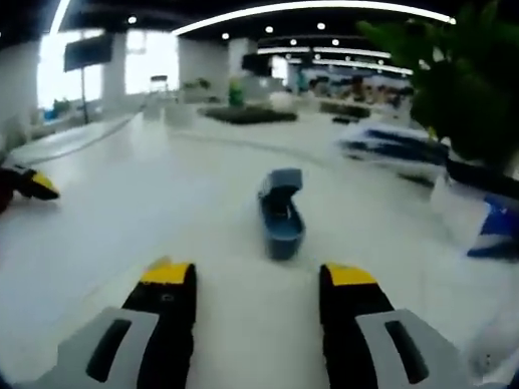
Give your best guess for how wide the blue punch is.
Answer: I'd estimate 2.6 centimeters.
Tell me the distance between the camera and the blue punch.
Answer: Close to 13.9 centimeters.
